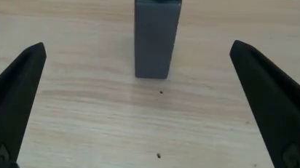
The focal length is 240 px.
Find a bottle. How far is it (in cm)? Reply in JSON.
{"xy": [159, 9], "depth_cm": 15.5}
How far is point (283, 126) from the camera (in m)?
0.082
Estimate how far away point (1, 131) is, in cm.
7.3
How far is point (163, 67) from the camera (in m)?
0.222
